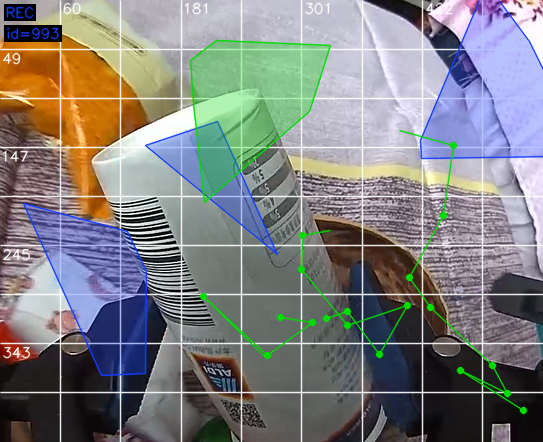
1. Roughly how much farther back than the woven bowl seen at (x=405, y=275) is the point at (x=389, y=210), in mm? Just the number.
72
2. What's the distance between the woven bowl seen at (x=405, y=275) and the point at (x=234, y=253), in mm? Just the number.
112
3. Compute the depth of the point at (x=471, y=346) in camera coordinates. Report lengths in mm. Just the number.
226
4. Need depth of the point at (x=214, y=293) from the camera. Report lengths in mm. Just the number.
79
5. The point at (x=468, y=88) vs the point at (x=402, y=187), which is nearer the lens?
point at (x=402, y=187)
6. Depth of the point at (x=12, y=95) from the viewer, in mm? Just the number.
135
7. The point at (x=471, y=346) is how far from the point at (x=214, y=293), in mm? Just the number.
215
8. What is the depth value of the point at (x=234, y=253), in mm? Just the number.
78
